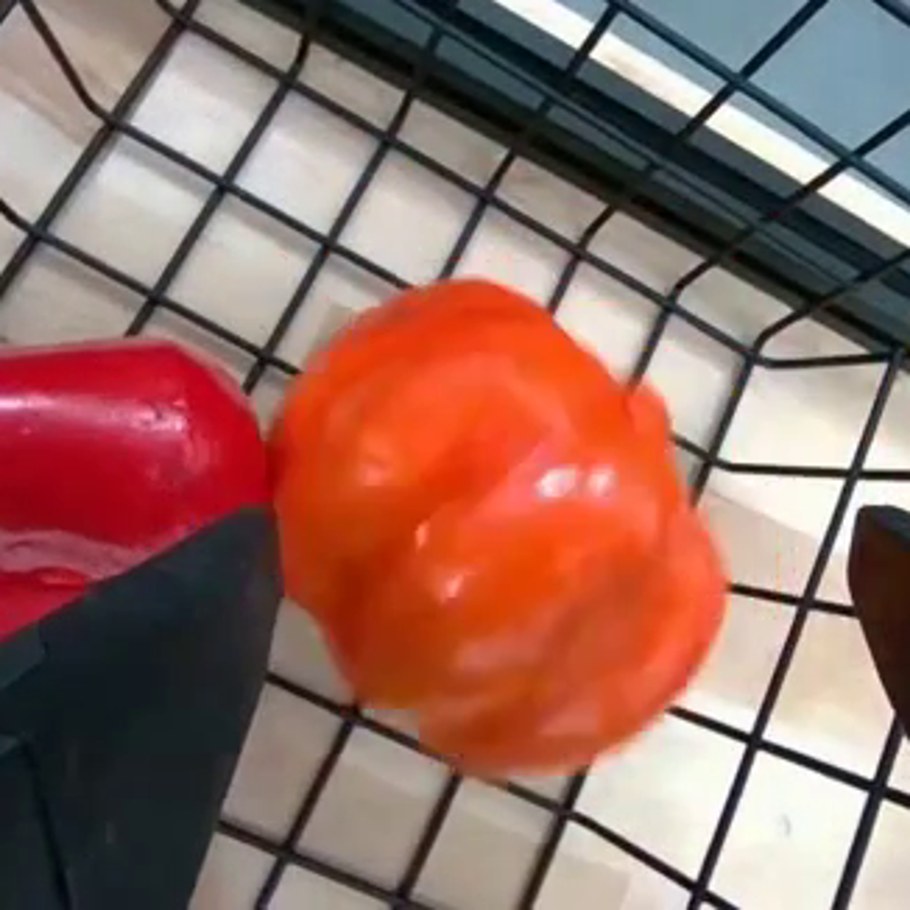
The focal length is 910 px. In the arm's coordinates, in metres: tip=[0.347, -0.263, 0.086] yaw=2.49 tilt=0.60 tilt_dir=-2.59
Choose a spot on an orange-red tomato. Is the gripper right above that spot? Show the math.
Orange-red tomato: at (503, 576)
Going straight down, the gripper lands at: (545, 561)
Gap right in the picture ≈ -0.006 m
Gap up in the picture ≈ -0.002 m
Picture right, in the arm's axes = (cos(yaw), sin(yaw)) = (cos(2.49), sin(2.49)) = (-0.795, 0.606)
Picture up, in the arm's axes = (-sin(yaw), cos(yaw)) = (-0.606, -0.795)
Move = gap right × picture right + gap up × picture up = -0.006 × (-0.795, 0.606) + (-0.002) × (-0.606, -0.795) = (0.006, -0.002) m
New position = tip + move = (0.347, -0.263) + (0.006, -0.002) = (0.353, -0.265) m
Distance to move = √(0.006² + (-0.002)²) = 0.006 m
Lined up (within 0.02 m)? 0.006 < 0.02, so yes
